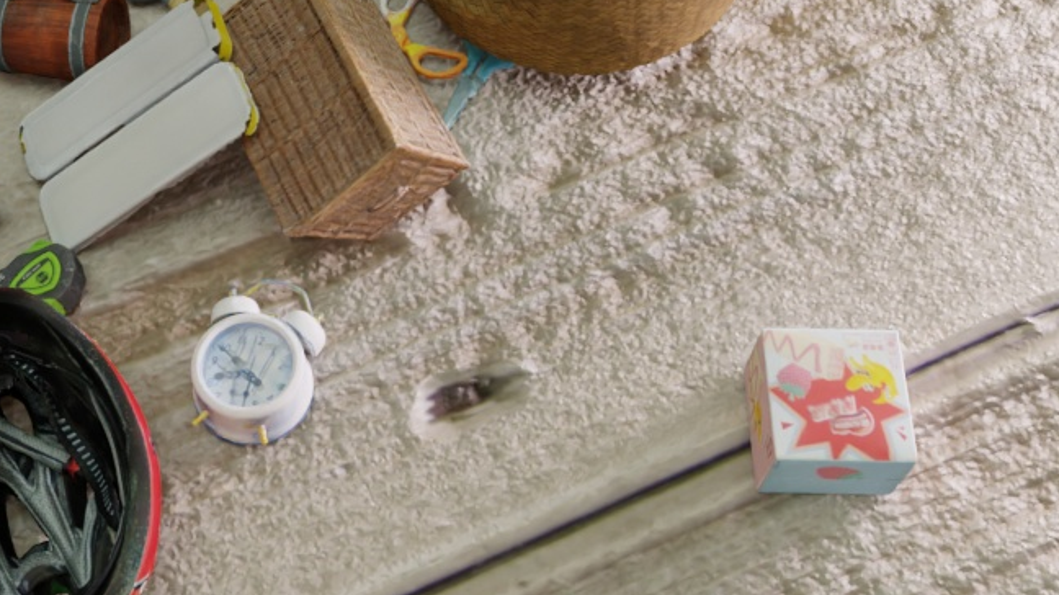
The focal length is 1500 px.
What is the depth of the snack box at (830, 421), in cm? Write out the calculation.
Endpoints: (748, 408), (912, 409)
True size: about 11.2 cm
Size in the image = sqrt((912 - 748)^2 + (409 - 408)^2) = 164 px
Distance = focal length * true size / size in the image = 1500 * 11.2 / 164 = 102.4 cm
